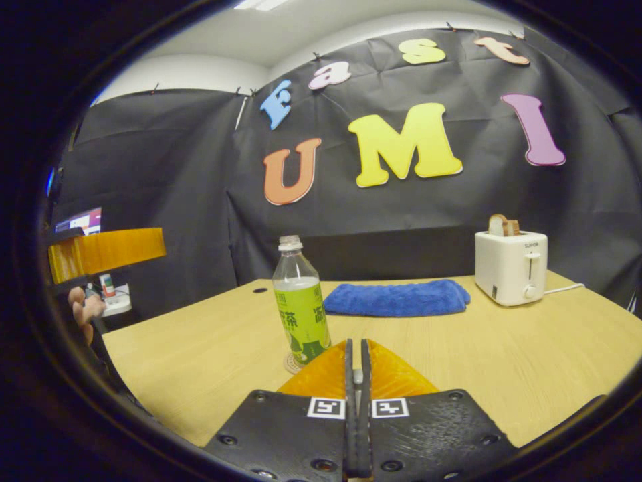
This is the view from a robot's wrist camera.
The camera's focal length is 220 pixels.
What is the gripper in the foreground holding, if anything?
The gripper doesn't appear to be holding anything.
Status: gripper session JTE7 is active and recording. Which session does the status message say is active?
Session JTE7
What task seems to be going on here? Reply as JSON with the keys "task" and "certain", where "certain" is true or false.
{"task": "tabletop manipulation with a gripper, exact goal unclear", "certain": false}
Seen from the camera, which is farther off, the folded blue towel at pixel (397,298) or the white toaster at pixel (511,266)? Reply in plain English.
The farther one is the folded blue towel.
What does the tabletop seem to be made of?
It seems to be made of wood or a wood-look laminate.
